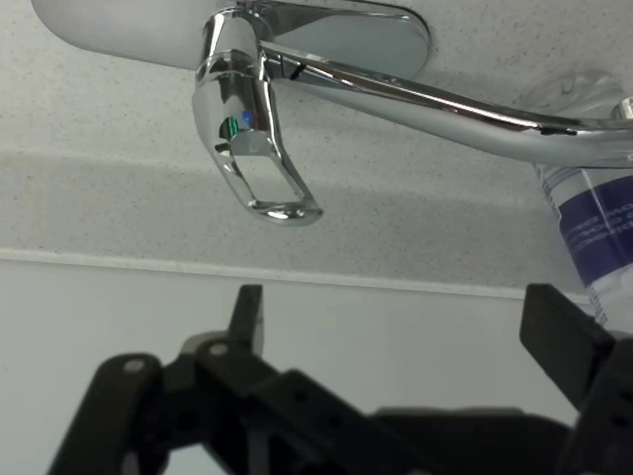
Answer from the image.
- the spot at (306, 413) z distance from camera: 0.087 m
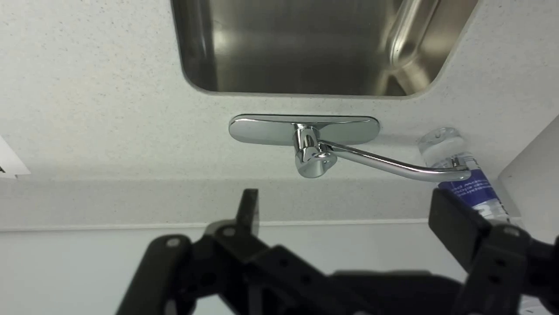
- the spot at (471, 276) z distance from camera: 0.086 m
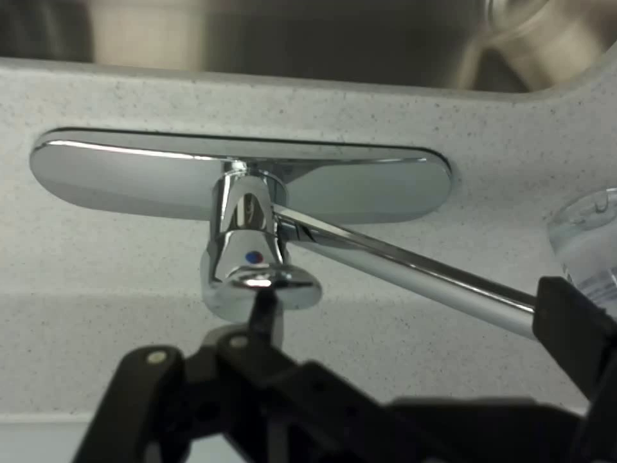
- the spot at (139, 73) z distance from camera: 0.245 m
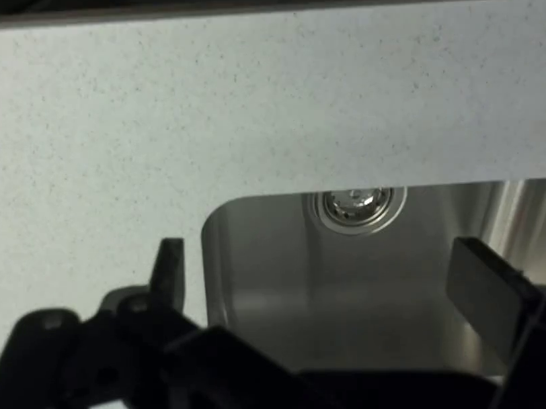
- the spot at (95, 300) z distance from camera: 0.468 m
